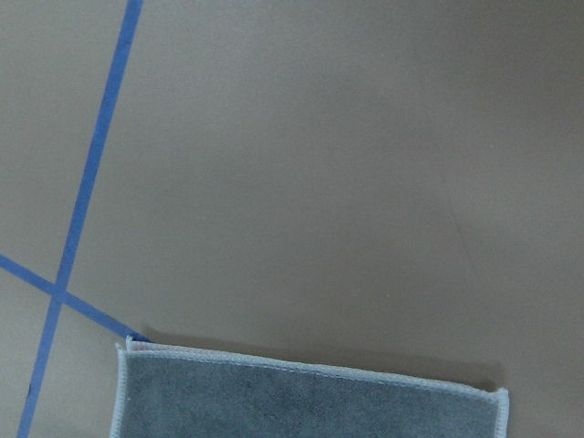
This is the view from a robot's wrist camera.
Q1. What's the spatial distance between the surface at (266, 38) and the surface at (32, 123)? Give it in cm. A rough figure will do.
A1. about 18 centimeters

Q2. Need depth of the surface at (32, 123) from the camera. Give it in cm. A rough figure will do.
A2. about 29 centimeters

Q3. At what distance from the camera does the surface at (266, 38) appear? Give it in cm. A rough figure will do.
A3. about 24 centimeters

